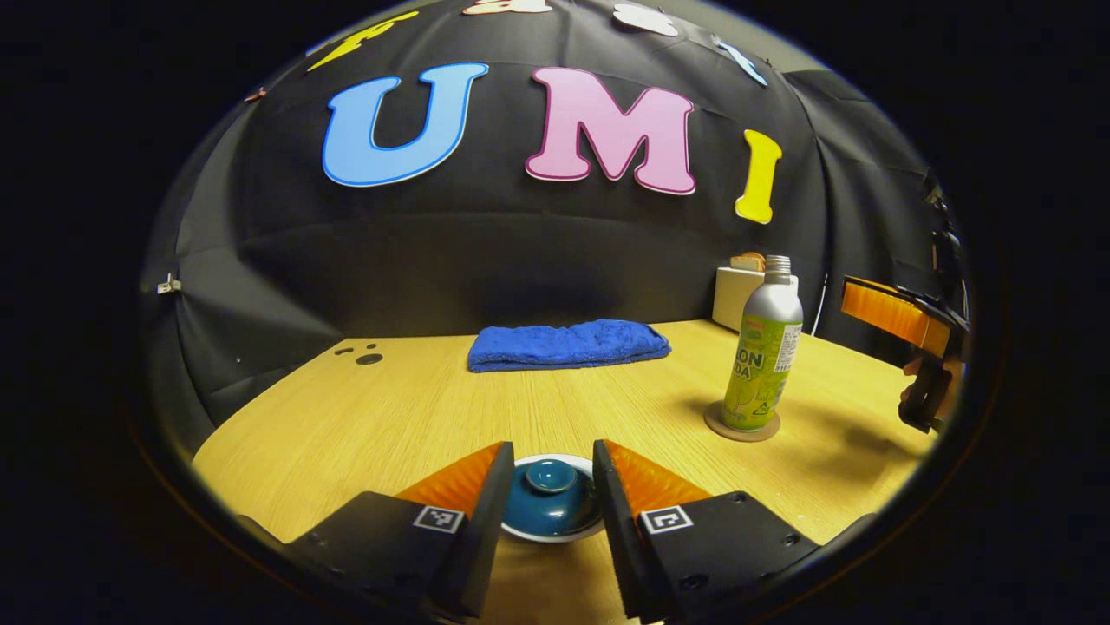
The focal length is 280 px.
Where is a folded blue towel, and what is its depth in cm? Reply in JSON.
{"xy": [568, 342], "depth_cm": 45.3}
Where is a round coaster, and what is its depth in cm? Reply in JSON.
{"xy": [746, 436], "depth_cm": 19.9}
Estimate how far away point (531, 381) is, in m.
0.354
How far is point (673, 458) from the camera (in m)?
0.191
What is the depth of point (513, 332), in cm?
51.2
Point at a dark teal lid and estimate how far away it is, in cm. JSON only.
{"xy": [551, 501], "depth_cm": 10.5}
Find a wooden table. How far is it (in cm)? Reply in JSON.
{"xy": [407, 409], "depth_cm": 26.8}
